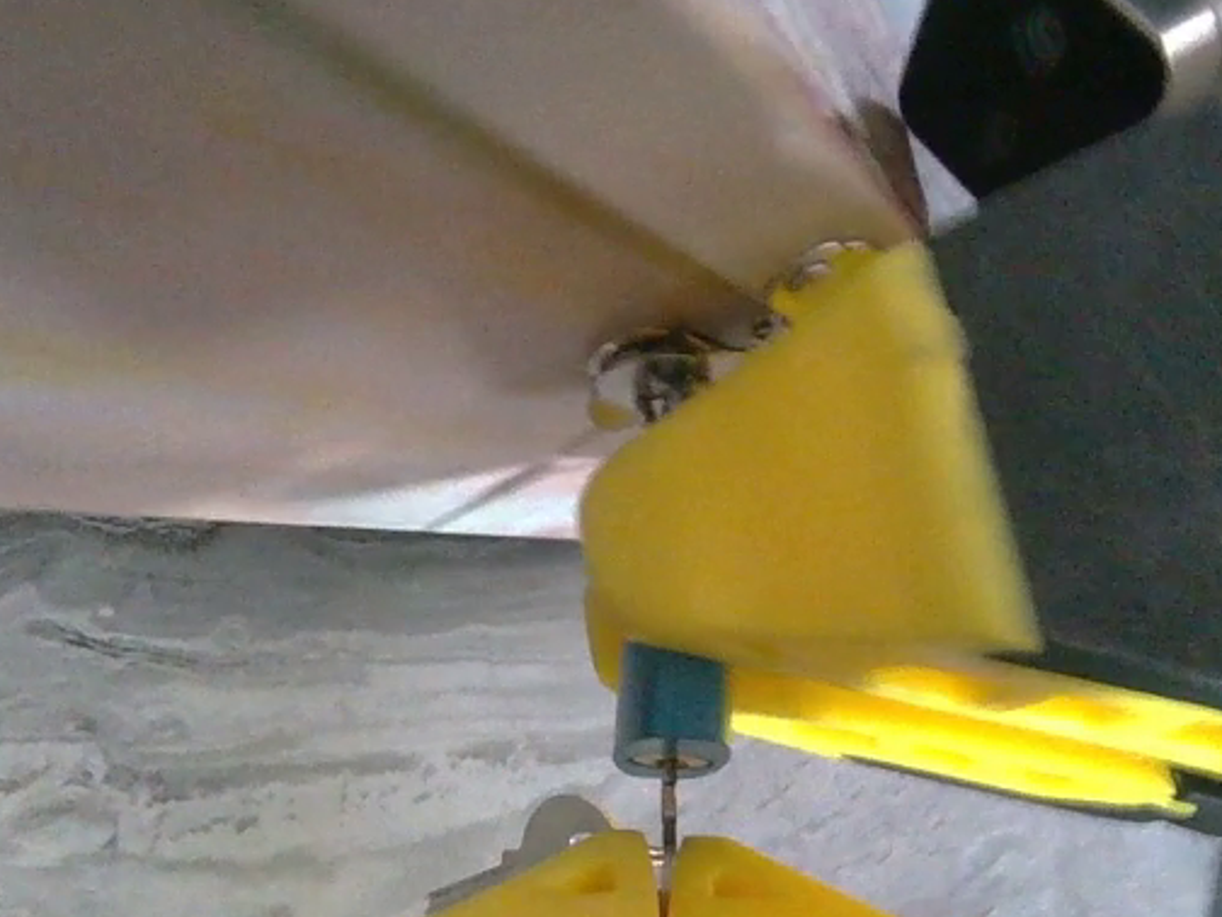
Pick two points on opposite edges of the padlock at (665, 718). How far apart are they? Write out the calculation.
True size ≈ 1.0 cm
Edge pixels: (616, 715), (727, 722)
Size in the image = √((727 - 616)² + (722 - 715)²) = 111 px
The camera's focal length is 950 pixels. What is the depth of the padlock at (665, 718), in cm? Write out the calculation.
Depth = focal length · true size / size in the image = 950 · 1.0 / 111 = 8.6 cm
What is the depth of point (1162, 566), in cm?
6.3
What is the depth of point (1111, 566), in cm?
6.2
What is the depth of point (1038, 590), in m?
0.062
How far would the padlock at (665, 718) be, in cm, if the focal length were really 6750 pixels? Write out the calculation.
Depth = focal length · true size / size in the image = 6750 · 1.0 / 111 = 60.8 cm
